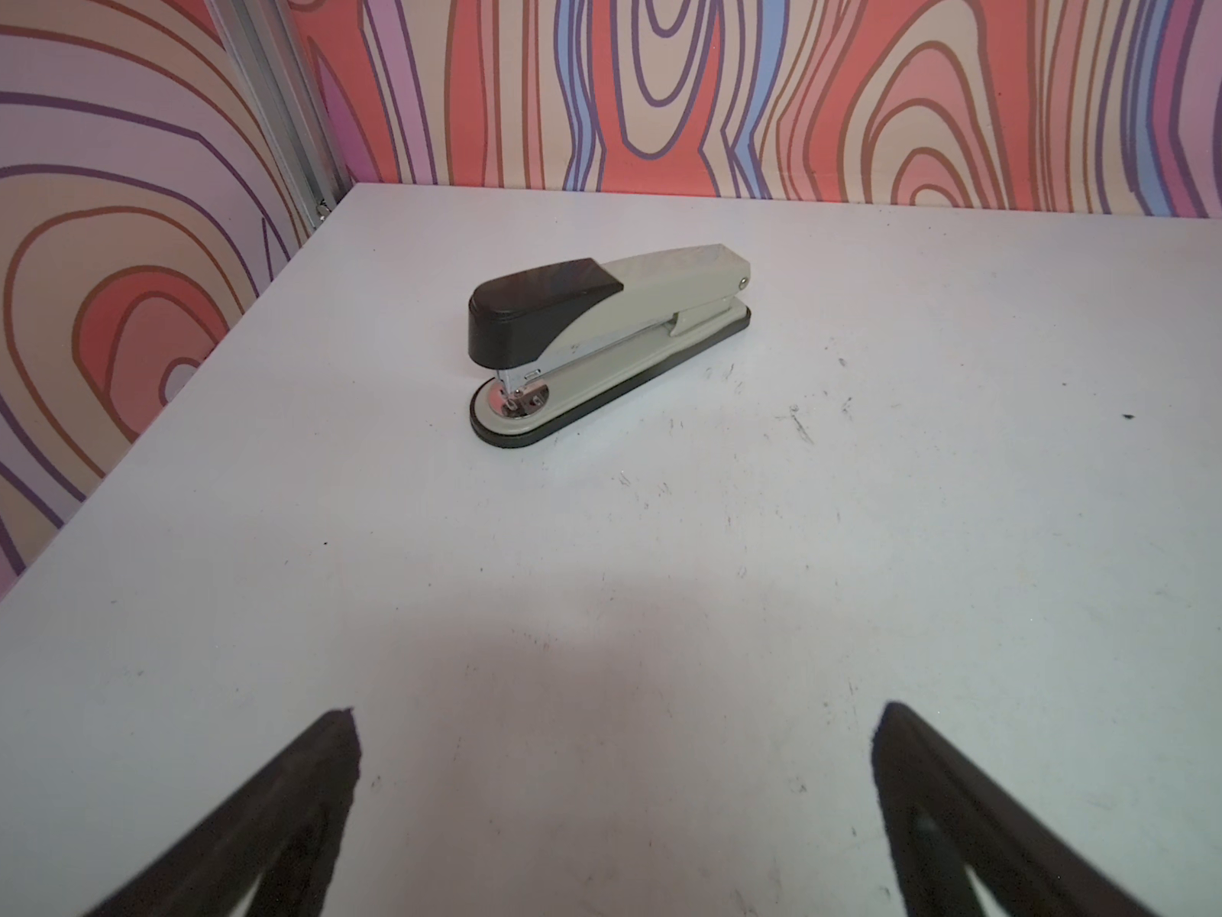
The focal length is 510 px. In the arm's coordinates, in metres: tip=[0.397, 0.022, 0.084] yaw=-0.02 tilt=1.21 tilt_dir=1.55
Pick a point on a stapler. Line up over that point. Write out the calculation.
Stapler: at (604, 333)
Spot straight below the gripper: (601, 822)
Error right in the image ≈ 0.003 m
Error up in the image ≈ 0.162 m
Image right, in the arm's axes = (cos(yaw), sin(yaw)) = (cos(-0.02), sin(-0.02)) = (1.000, -0.020)
Image up, in the arm's axes = (-sin(yaw), cos(yaw)) = (0.020, 1.000)
Move = error right × image right + error up × image up = 0.003 × (1.000, -0.020) + 0.162 × (0.020, 1.000) = (0.006, 0.162) m
New position = tip + move = (0.397, 0.022) + (0.006, 0.162) = (0.403, 0.184) m
Length of the move = √(0.006² + 0.162²) = 0.162 m
Already lined up (within 0.02 m)? 0.162 ≥ 0.02, so no
